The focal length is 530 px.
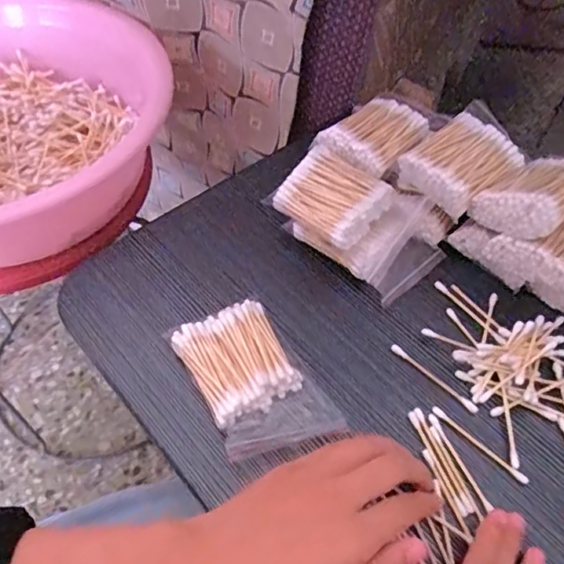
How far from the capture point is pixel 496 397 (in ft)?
1.17

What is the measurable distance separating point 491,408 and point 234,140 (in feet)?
1.48

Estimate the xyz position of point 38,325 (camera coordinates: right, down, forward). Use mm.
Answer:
(-438, 78, 957)

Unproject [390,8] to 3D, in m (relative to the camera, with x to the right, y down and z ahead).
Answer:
(0.100, -0.253, 0.492)

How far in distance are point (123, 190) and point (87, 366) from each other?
1.651ft

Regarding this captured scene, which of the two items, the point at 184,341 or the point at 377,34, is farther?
the point at 377,34

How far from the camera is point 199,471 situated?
0.34 m

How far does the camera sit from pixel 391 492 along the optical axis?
286 mm

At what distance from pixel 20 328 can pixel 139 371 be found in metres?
0.68

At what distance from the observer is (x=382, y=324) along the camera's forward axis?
1.292ft

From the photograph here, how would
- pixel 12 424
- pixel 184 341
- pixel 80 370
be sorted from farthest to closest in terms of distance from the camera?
pixel 80 370 → pixel 12 424 → pixel 184 341

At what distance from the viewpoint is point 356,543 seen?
262mm

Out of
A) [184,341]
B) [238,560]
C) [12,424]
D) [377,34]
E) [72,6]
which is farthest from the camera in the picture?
[12,424]

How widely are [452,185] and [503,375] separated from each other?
13.9 centimetres

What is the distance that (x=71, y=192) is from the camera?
411 mm

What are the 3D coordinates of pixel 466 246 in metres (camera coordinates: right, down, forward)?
(0.145, -0.028, 0.420)

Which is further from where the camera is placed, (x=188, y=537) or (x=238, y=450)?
(x=238, y=450)

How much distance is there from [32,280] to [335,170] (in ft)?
1.03

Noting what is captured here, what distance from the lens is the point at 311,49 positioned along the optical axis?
19.85 inches

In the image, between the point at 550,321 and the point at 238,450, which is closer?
the point at 238,450

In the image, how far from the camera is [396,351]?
383mm

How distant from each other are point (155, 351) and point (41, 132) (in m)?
0.32

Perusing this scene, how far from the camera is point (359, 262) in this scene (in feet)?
1.34
